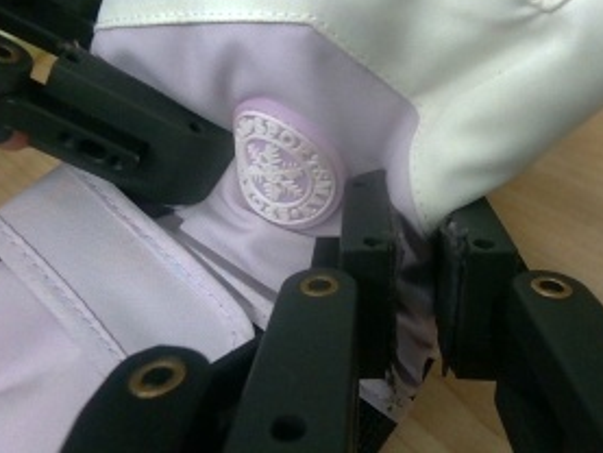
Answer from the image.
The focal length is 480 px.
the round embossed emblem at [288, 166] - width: 0.020 meters
